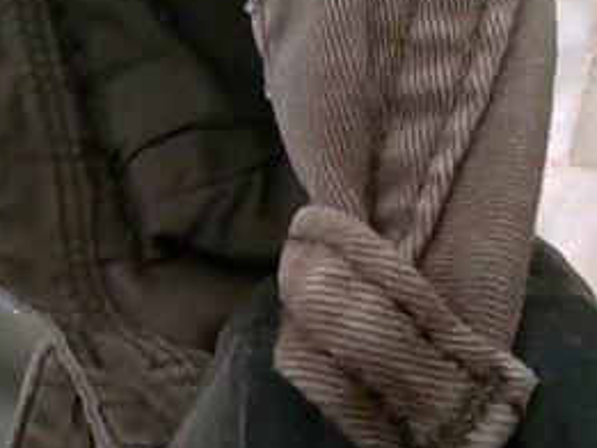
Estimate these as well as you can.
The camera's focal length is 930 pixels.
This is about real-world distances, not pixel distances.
How far is pixel (x=291, y=321) away from pixel (x=433, y=350)? No need to be exact. Reply in plain English. I get 10 millimetres.
What is the depth value of pixel (x=433, y=350)? No need to be exact. Reply in plain English. The camera is 62 millimetres from pixel (x=433, y=350).
Let me know the depth of pixel (x=534, y=341). No need to be exact. Reply in plain English. About 66 millimetres.
For this image, determine the depth of pixel (x=440, y=227). No need to be exact. Reply in plain English. The camera is 71 millimetres from pixel (x=440, y=227).
Is pixel (x=502, y=99) nearer than 30 millimetres to the camera or not? no
